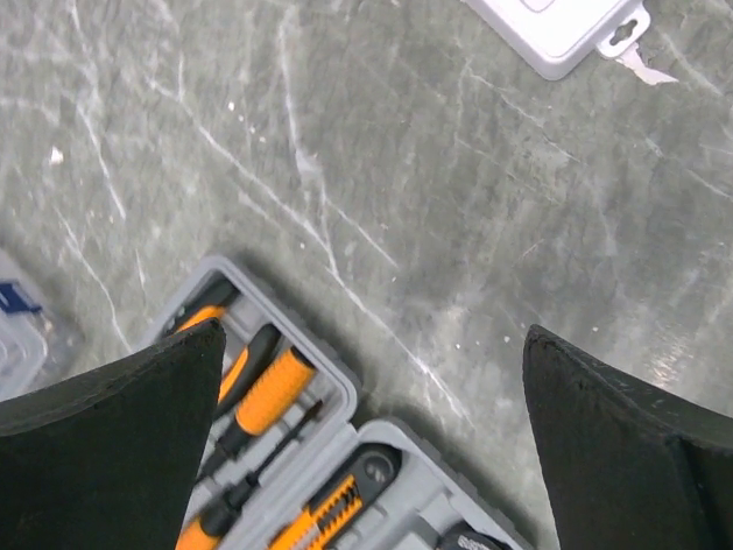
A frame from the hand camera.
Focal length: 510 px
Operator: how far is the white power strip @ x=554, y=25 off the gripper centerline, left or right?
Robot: right: 8 cm
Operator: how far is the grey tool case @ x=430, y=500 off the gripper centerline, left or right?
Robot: right: 3 cm
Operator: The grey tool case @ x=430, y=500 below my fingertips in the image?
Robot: yes
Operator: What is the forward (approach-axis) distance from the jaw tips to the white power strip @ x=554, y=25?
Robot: about 15 cm
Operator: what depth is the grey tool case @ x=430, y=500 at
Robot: about 27 cm
